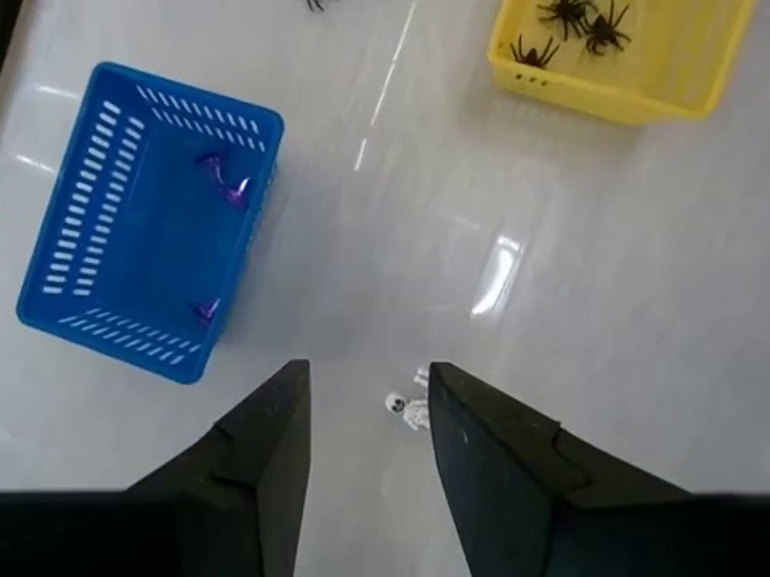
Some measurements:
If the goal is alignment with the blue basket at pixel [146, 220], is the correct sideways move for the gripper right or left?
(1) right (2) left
2
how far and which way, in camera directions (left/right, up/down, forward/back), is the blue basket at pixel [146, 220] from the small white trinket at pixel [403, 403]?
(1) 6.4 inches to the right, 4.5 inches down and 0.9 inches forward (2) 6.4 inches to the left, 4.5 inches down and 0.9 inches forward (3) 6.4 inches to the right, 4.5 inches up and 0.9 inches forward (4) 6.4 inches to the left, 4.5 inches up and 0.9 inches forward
4
